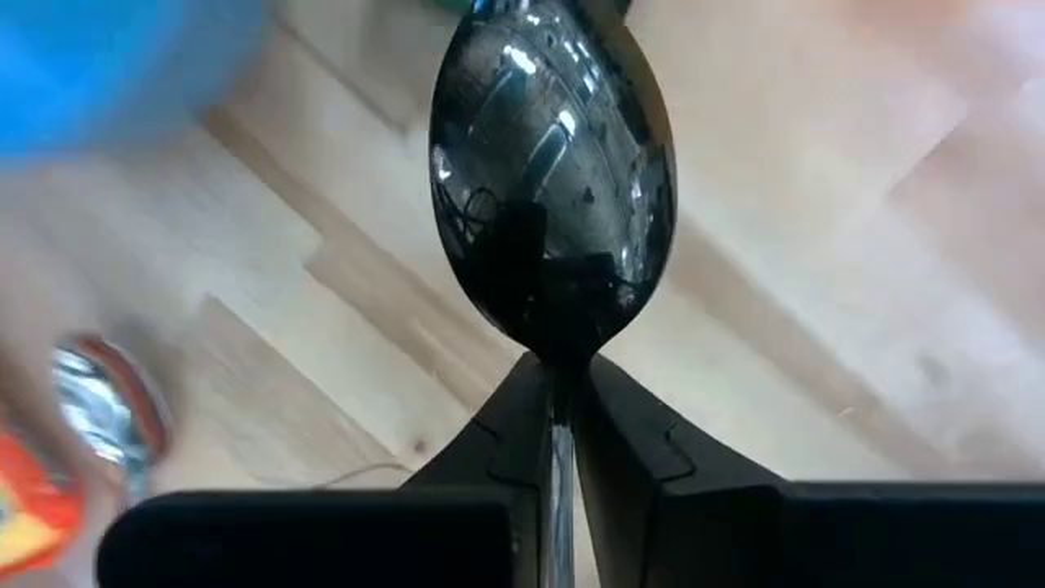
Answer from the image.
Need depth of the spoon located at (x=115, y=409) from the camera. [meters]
0.187m.
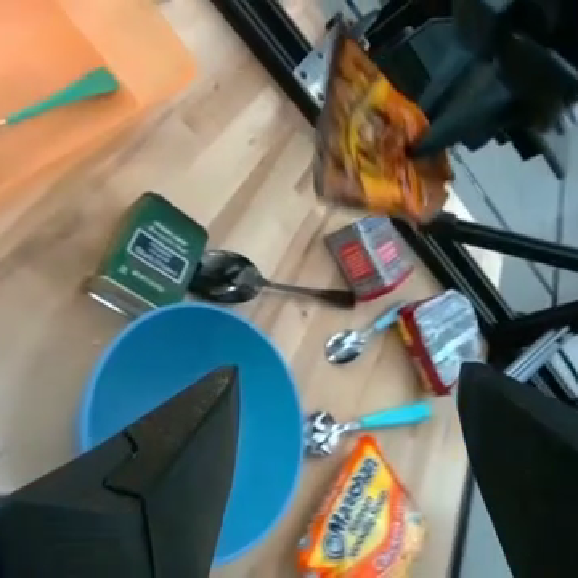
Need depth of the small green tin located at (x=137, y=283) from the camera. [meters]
0.345m.
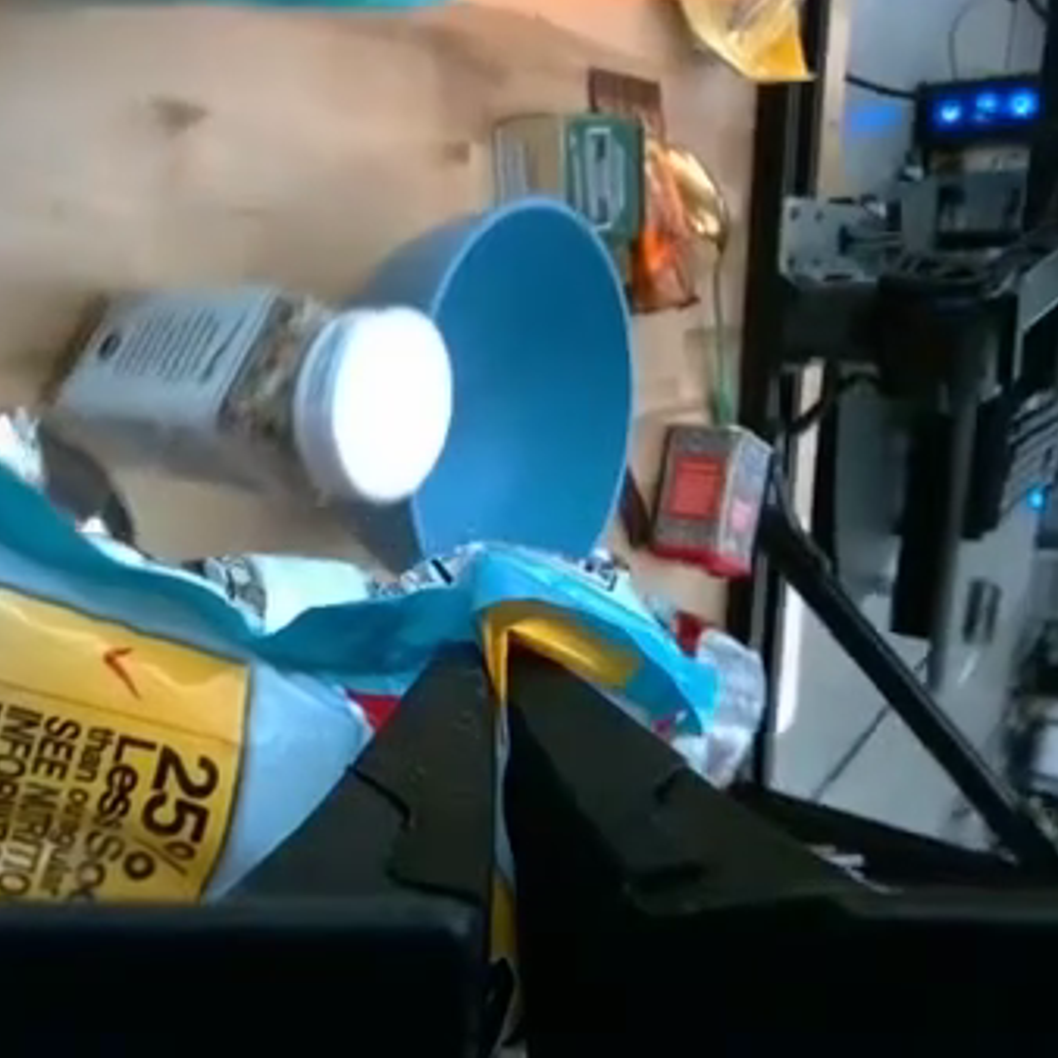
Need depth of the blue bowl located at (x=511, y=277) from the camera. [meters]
0.387m.
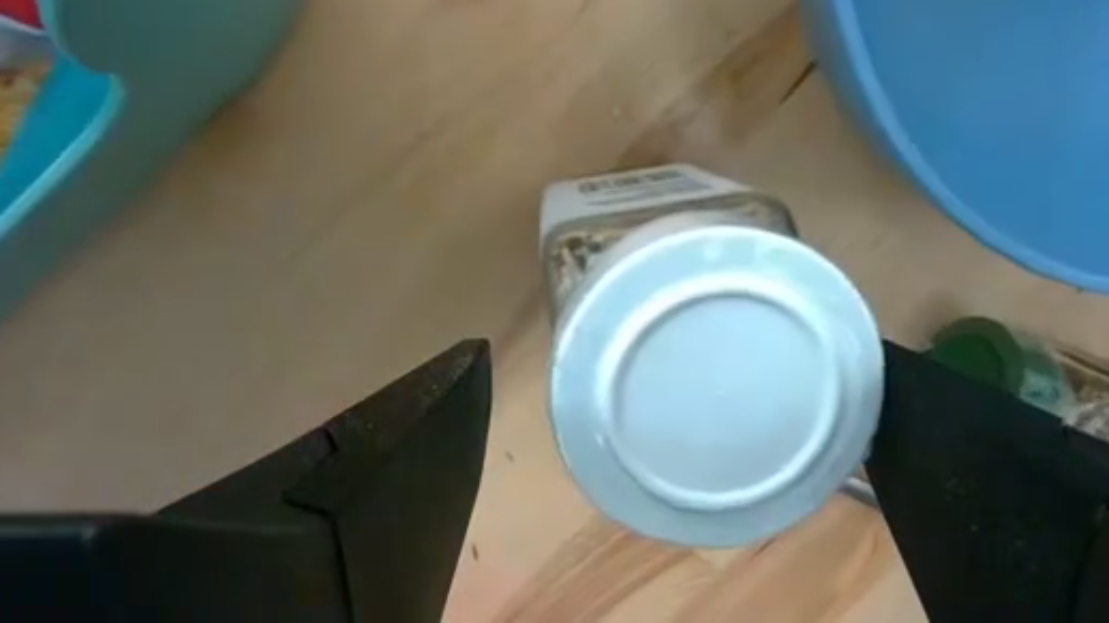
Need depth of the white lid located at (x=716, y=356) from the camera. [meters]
0.088m.
